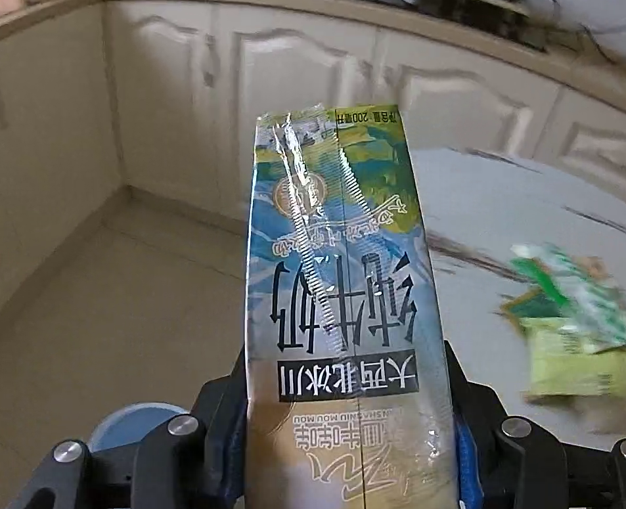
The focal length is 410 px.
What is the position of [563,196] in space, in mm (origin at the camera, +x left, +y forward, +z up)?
(-301, 439, 69)

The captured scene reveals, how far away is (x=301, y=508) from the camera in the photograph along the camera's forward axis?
81 mm

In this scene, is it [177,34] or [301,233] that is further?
[177,34]

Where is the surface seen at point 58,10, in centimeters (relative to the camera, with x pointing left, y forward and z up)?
(64.7, 76.2, 58.8)

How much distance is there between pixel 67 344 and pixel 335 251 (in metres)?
1.11

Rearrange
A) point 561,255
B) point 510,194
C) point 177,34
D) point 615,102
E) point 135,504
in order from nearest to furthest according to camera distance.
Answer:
point 135,504 < point 561,255 < point 510,194 < point 615,102 < point 177,34

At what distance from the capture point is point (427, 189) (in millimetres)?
401

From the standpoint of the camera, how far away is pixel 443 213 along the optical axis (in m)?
0.38

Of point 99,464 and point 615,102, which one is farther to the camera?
point 615,102

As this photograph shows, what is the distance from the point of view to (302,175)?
0.12 m

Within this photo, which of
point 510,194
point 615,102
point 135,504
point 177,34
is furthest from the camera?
point 177,34

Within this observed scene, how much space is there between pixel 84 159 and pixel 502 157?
1.12m

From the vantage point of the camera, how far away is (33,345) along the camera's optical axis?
0.94m

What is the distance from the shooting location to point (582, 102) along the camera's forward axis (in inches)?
27.34

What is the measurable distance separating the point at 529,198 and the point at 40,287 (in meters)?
1.26

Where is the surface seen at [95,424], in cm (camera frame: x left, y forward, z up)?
(51.5, 83.1, -39.5)

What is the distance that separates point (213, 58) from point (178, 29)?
0.12 meters

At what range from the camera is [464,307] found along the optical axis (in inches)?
11.48

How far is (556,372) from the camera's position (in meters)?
0.23

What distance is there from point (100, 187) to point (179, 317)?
516mm

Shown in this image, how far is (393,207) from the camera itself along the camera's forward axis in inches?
4.51

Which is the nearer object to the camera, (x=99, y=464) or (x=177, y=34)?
(x=99, y=464)
